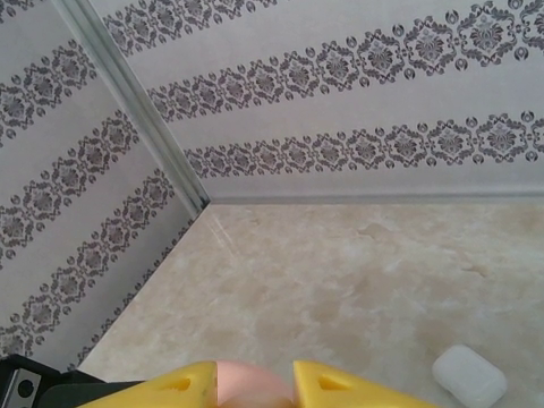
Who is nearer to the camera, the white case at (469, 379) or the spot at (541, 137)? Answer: The white case at (469, 379) is nearer.
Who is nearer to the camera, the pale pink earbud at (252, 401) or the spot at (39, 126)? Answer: The pale pink earbud at (252, 401) is nearer.
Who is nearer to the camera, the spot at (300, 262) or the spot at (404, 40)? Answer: The spot at (404, 40) is nearer.
